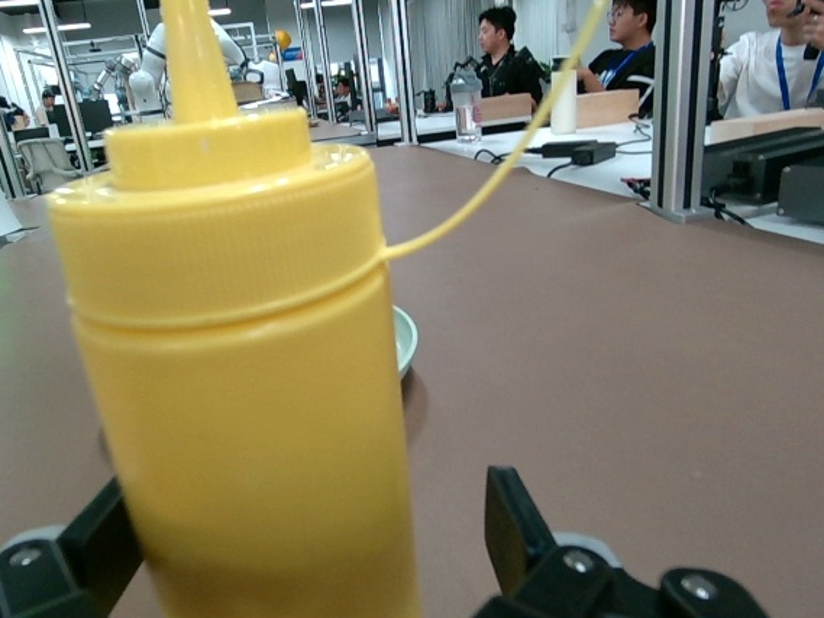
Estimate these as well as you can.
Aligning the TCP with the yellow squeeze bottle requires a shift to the left.
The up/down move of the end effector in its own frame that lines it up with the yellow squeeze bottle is 7.1cm up.
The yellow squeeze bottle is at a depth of 8.7cm.
